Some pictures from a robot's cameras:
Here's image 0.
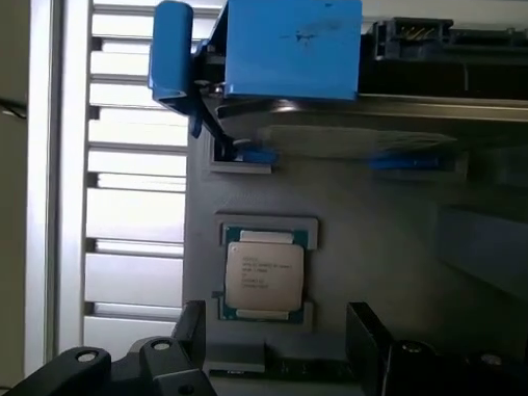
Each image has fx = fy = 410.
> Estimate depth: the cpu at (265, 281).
0.222 m.
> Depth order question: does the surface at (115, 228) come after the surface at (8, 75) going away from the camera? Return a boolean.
False
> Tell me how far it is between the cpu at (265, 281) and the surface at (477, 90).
Roughly 0.159 m.
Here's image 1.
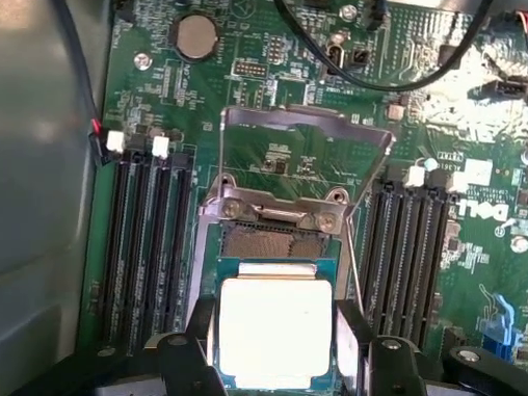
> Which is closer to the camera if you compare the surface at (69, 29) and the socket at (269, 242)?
The surface at (69, 29) is closer.
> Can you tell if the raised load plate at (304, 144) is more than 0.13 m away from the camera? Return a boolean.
True
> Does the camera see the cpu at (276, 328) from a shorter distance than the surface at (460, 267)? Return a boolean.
True
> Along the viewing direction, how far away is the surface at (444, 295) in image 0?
Around 0.237 m.
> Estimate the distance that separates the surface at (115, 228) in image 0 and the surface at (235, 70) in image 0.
~0.186 m
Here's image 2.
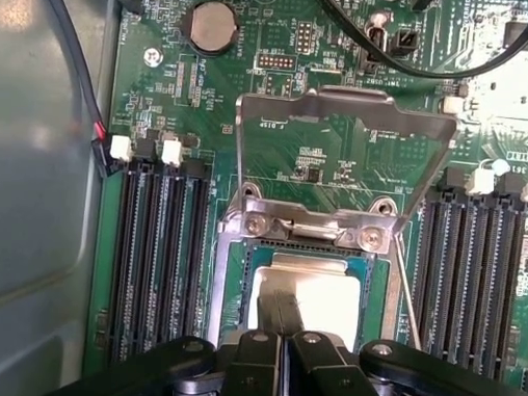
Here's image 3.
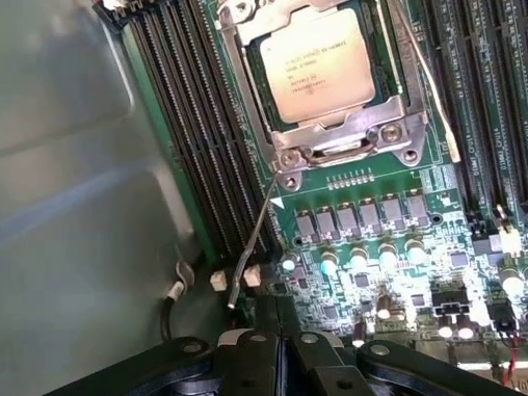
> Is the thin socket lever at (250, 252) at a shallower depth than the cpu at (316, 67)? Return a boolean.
False
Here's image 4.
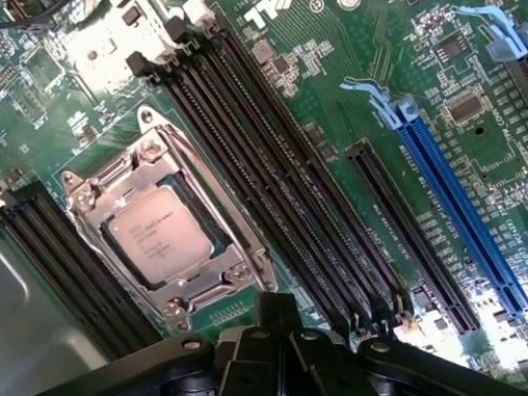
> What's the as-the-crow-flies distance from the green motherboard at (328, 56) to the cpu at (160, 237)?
Estimated: 0.107 m.
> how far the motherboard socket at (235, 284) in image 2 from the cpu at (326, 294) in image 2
I get 0.038 m.
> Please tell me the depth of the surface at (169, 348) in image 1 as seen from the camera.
Close to 0.101 m.
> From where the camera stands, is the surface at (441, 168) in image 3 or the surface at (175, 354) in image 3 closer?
That would be the surface at (175, 354) in image 3.
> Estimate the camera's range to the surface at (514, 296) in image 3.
That's 0.190 m.
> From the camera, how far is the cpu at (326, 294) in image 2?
That's 0.164 m.
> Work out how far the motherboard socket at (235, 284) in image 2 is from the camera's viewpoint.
I'd say 0.171 m.
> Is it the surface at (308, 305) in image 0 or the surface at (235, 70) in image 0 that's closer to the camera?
The surface at (235, 70) in image 0 is closer.
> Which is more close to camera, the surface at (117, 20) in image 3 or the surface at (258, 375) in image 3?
The nearer one is the surface at (258, 375) in image 3.
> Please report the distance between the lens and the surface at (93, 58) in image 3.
Depth: 0.186 m.
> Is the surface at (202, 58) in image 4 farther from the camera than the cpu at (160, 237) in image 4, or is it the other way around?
The cpu at (160, 237) in image 4, by depth.
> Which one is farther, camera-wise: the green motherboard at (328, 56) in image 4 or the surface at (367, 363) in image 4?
I think the green motherboard at (328, 56) in image 4.
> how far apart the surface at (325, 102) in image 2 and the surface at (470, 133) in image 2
They're about 0.089 m apart.
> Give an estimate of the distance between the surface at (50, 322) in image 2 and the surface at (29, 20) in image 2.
Somewhere around 0.106 m.
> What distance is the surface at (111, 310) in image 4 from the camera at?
Estimated at 0.217 m.
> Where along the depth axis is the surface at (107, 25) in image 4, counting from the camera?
It's 0.166 m away.
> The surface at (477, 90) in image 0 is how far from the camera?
Approximately 0.084 m.
